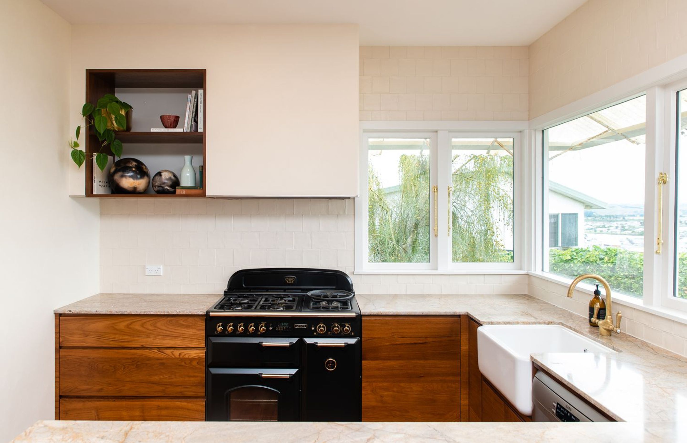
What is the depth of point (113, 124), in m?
2.611
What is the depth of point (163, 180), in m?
2.723
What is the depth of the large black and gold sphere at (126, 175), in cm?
268.0
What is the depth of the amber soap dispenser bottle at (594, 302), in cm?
210.0
